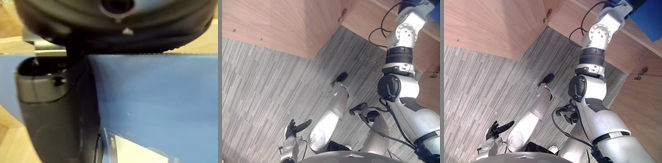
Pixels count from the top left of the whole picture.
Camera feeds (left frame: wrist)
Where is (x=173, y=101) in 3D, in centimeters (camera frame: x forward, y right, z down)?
(6.7, 4.2, 1.3)

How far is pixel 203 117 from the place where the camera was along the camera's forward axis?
77 mm

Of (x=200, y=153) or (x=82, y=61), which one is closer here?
(x=82, y=61)

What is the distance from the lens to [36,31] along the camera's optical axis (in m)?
0.052

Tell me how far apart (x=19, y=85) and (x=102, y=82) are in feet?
0.168

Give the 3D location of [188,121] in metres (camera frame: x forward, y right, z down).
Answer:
(0.079, 0.062, 0.031)

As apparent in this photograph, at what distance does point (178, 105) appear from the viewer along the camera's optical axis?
0.070 meters

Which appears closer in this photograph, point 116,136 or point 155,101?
point 155,101

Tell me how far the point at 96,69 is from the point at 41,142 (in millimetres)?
61

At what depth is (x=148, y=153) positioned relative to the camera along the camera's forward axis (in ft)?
0.321

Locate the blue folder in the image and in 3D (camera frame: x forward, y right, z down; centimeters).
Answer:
[153, 91], at (6.5, 2.8, 0.7)

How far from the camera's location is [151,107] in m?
0.070

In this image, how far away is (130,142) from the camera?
104mm

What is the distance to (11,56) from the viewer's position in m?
0.074

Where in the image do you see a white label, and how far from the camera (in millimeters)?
[136,153], 102 millimeters

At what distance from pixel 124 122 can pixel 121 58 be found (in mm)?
56

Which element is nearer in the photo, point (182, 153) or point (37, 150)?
point (37, 150)

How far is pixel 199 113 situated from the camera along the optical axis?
75mm

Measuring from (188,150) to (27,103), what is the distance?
0.467 ft
